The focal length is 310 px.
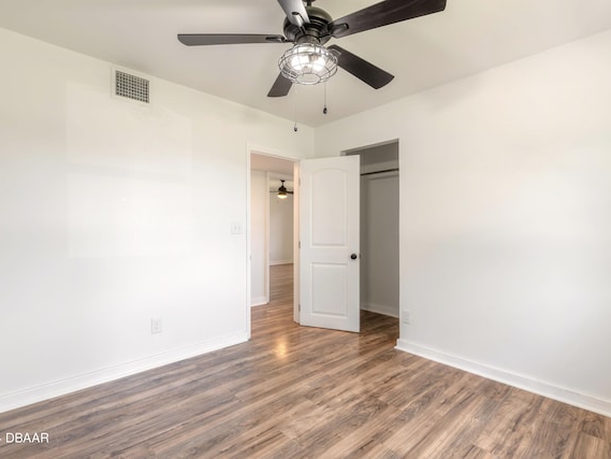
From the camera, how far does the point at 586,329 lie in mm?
2163

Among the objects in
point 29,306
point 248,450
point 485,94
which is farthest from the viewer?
point 485,94

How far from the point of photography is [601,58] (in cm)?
211

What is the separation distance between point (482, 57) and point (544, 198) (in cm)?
120

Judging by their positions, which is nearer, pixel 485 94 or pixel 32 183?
pixel 32 183

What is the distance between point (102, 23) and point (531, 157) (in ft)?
10.7

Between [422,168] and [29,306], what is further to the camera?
[422,168]

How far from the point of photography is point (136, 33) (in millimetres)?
2149

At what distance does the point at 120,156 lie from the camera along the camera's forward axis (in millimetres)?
2576

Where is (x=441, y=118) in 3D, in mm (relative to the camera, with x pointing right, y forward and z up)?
(1301, 2909, 1053)

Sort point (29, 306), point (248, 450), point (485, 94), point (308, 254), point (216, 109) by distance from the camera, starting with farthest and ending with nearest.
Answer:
1. point (308, 254)
2. point (216, 109)
3. point (485, 94)
4. point (29, 306)
5. point (248, 450)

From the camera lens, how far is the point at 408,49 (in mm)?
2309

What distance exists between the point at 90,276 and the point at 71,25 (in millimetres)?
1789

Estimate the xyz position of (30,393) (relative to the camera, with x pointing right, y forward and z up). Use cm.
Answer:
(-193, 215, -116)

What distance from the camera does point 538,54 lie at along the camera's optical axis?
2.34 metres

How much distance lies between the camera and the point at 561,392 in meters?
2.24

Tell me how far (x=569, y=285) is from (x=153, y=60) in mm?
3649

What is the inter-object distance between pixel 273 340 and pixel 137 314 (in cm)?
140

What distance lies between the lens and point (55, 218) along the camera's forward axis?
2.28 metres

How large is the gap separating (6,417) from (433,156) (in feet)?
12.7

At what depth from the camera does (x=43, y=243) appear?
2225mm

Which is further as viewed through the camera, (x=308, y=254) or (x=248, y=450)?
(x=308, y=254)

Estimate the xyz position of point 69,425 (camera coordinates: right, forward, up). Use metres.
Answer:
(-1.49, 1.94, -1.24)
